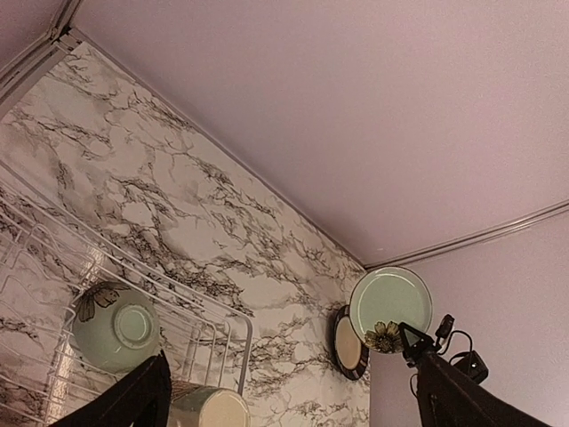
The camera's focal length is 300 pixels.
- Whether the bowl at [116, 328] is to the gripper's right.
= no
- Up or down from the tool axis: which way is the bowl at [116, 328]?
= down
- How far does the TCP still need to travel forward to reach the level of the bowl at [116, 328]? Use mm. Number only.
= 136
